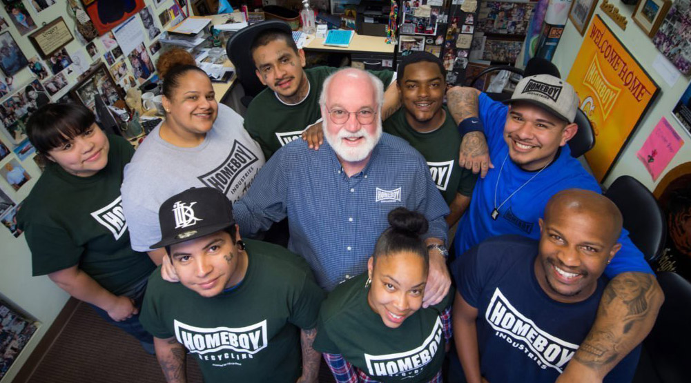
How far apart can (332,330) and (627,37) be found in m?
2.68

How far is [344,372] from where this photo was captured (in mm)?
1505

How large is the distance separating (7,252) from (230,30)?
2742 mm

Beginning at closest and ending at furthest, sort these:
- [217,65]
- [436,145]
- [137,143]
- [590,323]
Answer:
[590,323] < [436,145] < [137,143] < [217,65]

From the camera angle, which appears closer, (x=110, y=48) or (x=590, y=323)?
(x=590, y=323)

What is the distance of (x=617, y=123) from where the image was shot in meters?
2.38

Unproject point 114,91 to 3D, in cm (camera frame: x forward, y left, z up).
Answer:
(280, 183, 79)

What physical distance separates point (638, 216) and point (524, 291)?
34.9 inches

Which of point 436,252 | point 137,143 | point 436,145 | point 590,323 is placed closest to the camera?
point 590,323

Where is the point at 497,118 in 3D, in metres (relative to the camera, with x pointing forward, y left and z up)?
(1.86, -0.80, 0.39)

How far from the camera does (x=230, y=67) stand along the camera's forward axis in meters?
3.45

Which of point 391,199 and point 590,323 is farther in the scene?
point 391,199

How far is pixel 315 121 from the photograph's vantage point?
2.15m

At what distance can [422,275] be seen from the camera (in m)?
1.24

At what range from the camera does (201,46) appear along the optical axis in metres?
3.69

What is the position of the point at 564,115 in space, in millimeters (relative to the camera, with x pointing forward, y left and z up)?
(1438, -891, 309)

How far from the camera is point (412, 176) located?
1585mm

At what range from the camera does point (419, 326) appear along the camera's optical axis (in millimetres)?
1374

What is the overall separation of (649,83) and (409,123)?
148 centimetres

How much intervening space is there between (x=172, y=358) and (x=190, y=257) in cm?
70

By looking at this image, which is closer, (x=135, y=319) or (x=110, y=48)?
(x=135, y=319)

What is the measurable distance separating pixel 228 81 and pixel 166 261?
8.05ft

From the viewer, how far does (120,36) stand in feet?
9.21
